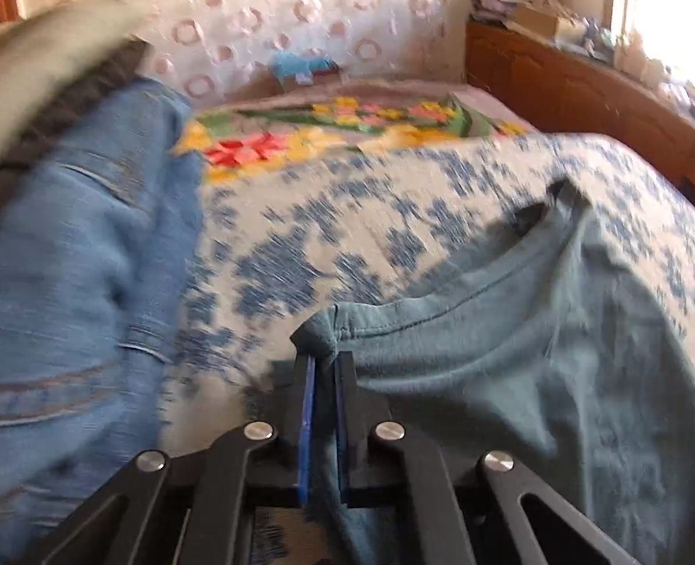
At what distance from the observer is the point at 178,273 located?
158 mm

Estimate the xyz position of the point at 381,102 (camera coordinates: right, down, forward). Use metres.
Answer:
(0.120, -0.603, 1.069)

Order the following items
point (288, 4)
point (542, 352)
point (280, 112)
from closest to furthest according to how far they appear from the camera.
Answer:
point (542, 352), point (280, 112), point (288, 4)

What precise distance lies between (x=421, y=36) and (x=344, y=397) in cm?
209.0

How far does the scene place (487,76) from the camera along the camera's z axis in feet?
5.408

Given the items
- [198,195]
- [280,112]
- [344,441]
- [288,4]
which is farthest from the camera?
[288,4]

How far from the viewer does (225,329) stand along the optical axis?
170mm

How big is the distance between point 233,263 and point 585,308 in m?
0.198

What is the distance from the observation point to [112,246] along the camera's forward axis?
92mm

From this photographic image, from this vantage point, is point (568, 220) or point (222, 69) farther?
point (222, 69)

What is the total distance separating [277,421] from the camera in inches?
3.31

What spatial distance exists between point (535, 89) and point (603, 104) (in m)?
0.428

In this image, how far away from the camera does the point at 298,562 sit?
3.91 inches

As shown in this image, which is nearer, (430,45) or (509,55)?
(509,55)

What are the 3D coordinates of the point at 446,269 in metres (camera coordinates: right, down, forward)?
(0.056, -0.007, 0.192)

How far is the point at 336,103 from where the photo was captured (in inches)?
40.87

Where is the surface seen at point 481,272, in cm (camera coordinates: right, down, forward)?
(6.9, -0.5, 17.2)

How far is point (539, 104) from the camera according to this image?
1.365 m

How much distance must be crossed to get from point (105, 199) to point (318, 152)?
80.4 centimetres

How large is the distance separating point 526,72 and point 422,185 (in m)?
1.696

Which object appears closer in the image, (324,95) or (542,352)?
(542,352)

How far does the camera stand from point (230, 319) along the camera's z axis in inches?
6.89

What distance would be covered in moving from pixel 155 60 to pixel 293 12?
75.3 centimetres
